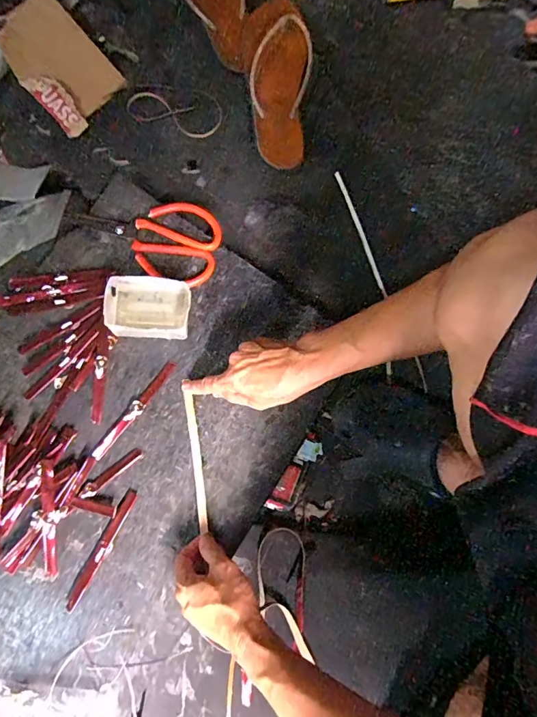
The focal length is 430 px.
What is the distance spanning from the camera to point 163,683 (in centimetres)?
46.9

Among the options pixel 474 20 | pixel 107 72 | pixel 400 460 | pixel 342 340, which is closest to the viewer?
pixel 342 340

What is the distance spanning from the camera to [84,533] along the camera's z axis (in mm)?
499

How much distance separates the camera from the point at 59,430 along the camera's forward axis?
516mm

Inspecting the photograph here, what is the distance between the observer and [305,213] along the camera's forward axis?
0.659 m

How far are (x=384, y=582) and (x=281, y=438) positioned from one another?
0.219 m

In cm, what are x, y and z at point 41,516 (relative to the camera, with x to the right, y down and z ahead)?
(-27.1, 18.8, 47.6)

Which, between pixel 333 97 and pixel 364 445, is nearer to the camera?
pixel 364 445

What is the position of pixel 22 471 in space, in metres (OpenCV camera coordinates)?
(-0.300, 0.138, 0.490)

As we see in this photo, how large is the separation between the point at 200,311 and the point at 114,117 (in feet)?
1.066

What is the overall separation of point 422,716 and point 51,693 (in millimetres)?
415

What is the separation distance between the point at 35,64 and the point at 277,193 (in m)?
0.375

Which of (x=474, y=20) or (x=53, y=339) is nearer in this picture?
(x=53, y=339)

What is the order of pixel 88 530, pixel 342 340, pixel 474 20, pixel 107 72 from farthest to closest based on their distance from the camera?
pixel 474 20 → pixel 107 72 → pixel 88 530 → pixel 342 340

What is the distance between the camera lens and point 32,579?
47.6 centimetres

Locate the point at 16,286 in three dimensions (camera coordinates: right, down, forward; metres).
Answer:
(-0.331, -0.093, 0.546)

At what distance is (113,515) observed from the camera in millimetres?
503

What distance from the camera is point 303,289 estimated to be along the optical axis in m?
0.605

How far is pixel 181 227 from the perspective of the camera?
0.583 m

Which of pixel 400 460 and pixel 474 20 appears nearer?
pixel 400 460

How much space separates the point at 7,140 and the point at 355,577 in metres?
0.778

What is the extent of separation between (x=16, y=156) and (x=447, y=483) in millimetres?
756

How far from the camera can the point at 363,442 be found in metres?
0.573
